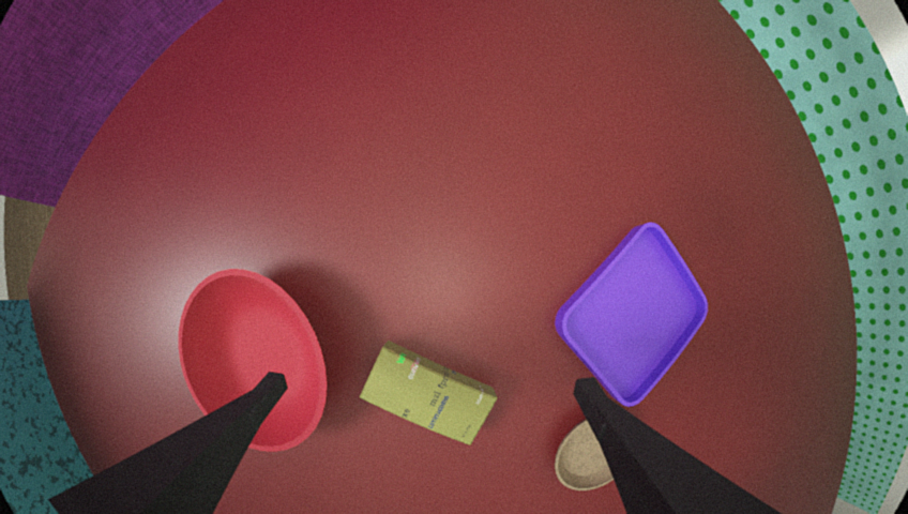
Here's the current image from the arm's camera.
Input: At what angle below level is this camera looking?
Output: 86°.
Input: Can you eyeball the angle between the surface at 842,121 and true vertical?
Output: 0°.
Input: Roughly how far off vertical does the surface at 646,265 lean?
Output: 90°.
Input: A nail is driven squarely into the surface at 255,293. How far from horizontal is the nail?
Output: 43°.
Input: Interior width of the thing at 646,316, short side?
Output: 0.069 m.
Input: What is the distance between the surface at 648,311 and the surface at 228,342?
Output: 0.234 m.
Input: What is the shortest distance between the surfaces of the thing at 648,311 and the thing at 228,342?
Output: 0.109 m.
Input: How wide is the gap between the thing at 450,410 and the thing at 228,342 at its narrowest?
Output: 0.016 m.
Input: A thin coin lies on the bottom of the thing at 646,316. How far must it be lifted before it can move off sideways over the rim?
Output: 0.008 m.
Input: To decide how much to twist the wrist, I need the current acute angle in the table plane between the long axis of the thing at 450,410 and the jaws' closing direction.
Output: 26°.
